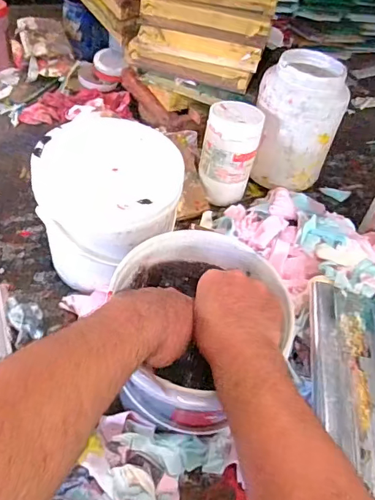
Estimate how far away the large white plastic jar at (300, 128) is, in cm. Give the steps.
Edges: (313, 50), (286, 189)
Actual size ≈ 26.3 cm
Size in the image = √((313 - 286)² + (189 - 50)²) = 142 px
Focal length ≈ 460 px
Distance = focal length · actual size / size in the image = 460 · 26.3 / 142 = 85.2 cm
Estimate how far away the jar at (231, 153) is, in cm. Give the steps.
Edges: (240, 101), (216, 206)
Actual size ≈ 19.0 cm
Size in the image = √((240 - 216)² + (206 - 101)²) = 108 px
Distance = focal length · actual size / size in the image = 460 · 19.0 / 108 = 80.9 cm
